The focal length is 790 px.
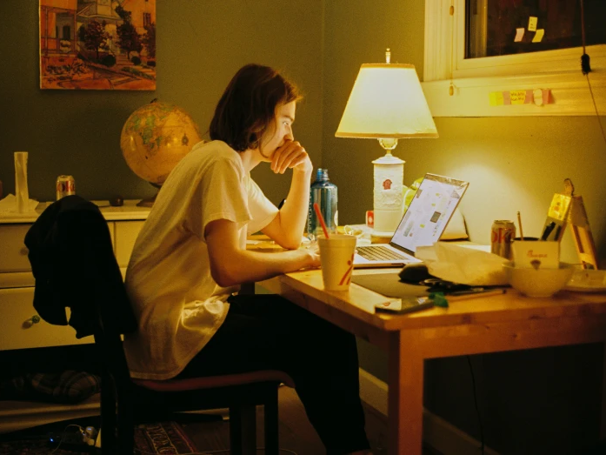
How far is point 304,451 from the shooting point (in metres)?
2.82

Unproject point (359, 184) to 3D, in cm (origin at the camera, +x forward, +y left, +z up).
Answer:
(340, -24, 19)

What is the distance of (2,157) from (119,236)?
2.20 feet

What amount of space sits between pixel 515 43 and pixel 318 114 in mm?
1518

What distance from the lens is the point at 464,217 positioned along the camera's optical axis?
260cm

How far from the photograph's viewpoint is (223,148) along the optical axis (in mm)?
1997

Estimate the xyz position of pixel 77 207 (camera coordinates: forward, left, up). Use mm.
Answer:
(1735, 492, 44)

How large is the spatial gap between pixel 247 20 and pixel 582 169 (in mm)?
1957

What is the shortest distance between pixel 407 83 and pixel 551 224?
76cm

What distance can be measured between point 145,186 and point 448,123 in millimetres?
1415

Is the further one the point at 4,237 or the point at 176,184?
the point at 4,237

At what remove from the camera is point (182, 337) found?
1.91 metres

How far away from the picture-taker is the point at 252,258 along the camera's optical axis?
195 cm

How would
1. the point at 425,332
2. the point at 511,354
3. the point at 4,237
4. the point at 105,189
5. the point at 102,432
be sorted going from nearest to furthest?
the point at 425,332
the point at 102,432
the point at 511,354
the point at 4,237
the point at 105,189

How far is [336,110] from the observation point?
11.9ft

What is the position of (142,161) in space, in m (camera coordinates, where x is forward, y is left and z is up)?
(3.09, 0.63, 0.26)

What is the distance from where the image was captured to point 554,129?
2181 mm

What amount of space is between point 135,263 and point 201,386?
1.19 ft

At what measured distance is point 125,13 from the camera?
3355 mm

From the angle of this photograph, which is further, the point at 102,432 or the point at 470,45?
the point at 470,45

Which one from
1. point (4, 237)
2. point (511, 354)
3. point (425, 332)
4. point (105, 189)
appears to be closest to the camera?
point (425, 332)

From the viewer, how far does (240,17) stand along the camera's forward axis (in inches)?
141
